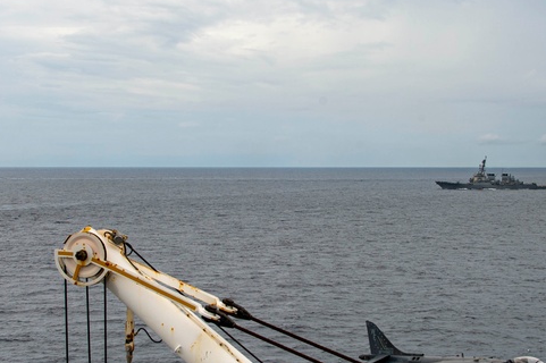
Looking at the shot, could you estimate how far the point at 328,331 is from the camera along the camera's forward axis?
7327 centimetres

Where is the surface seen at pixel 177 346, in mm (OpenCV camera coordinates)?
(-2283, 3980, 18959)

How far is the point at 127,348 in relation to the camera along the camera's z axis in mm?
20951

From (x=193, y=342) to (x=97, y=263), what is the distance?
9.77 ft

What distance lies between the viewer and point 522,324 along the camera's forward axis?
3056 inches

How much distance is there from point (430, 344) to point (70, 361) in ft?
102

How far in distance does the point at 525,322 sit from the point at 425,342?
14.1 m

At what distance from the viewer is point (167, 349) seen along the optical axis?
7010 centimetres

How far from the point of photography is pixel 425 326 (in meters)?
76.7

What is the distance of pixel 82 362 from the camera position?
65.5 metres

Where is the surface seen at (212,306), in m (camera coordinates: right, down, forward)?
(-1.41, 2.96, 18.52)

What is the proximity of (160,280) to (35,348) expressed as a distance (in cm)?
5398

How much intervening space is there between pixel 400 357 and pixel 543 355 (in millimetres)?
20842

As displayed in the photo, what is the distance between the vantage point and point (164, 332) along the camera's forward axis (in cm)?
1927

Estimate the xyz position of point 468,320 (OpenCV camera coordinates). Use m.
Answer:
(19.71, 14.09, 79.17)

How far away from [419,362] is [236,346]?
33.2 m

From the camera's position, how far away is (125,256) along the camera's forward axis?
19.3 meters

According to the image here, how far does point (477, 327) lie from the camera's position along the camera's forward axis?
76.3m
